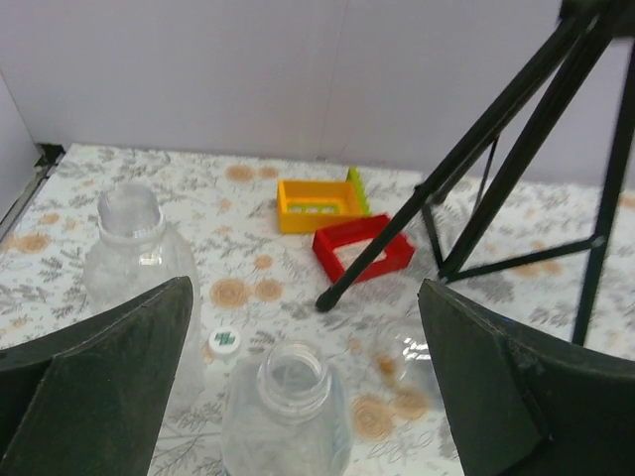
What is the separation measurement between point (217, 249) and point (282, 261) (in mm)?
75

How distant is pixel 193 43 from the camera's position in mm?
457

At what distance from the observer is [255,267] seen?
433 mm

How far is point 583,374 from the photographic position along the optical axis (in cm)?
6.3

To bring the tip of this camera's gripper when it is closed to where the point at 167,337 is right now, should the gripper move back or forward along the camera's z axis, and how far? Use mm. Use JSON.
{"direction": "back", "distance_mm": 24}

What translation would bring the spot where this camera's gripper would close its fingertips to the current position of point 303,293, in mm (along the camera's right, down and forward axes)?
(-6, 37, 268)

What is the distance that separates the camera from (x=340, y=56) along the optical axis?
479mm

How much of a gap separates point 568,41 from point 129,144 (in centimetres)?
51.8

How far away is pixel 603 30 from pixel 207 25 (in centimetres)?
38.5

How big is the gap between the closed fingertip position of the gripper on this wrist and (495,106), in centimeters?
20.9

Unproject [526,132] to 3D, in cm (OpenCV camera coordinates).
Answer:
(12.7, -6.4, 22.6)

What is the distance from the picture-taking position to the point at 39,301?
0.371 meters

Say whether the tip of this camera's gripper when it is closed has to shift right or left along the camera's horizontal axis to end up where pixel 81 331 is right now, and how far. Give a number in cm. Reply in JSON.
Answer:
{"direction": "left", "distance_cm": 5.2}

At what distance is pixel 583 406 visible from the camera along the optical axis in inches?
2.40

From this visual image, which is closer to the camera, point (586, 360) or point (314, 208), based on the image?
point (586, 360)

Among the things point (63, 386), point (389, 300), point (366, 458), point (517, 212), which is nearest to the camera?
point (63, 386)

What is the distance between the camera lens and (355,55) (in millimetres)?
479

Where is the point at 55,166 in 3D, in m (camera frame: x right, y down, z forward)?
(-0.350, -0.104, 0.529)

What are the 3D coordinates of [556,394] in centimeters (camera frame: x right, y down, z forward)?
(4.4, 2.7, 6.8)

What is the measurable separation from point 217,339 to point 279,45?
0.347m

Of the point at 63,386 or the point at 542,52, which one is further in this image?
the point at 542,52

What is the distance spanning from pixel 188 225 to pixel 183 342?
0.341m

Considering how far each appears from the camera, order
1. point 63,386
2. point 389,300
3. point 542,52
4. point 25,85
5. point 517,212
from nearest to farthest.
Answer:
point 63,386
point 542,52
point 389,300
point 25,85
point 517,212

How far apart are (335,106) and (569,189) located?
1.324 feet

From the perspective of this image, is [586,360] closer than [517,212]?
Yes

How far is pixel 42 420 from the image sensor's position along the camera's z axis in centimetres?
6.8

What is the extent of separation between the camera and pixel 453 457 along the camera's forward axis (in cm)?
32.1
